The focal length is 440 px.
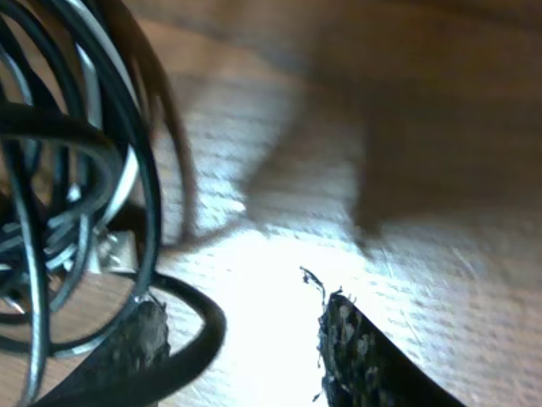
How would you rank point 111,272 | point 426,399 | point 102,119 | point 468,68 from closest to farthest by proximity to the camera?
1. point 426,399
2. point 468,68
3. point 102,119
4. point 111,272

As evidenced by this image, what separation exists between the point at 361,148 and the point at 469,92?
1.00 inches

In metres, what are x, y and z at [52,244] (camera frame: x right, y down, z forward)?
(-0.063, 0.012, 0.122)

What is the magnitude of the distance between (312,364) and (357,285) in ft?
0.100

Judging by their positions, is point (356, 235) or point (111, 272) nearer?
point (356, 235)

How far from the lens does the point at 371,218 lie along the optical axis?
4.40 inches

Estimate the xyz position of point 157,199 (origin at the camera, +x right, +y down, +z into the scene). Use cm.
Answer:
(-3.2, -0.1, 12.2)

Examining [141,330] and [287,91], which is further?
[287,91]

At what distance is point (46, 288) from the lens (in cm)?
11.9

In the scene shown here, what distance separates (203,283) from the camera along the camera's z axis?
132 mm

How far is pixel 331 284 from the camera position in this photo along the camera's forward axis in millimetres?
121

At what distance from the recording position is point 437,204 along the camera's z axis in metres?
0.107

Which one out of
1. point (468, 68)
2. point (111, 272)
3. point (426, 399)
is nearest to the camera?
point (426, 399)

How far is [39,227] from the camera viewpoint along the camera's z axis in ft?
0.371

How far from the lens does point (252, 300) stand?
0.130 meters

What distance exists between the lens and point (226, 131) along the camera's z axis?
113 millimetres

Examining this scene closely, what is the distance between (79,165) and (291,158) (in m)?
0.059

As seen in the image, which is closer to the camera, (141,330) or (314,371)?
(141,330)

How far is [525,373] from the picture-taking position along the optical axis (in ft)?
0.380

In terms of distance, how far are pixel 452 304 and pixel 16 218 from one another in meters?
0.129

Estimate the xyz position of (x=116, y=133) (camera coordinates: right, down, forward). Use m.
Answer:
(-0.042, -0.019, 0.117)

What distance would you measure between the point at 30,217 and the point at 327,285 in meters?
0.081

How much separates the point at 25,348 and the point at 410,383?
14.4cm
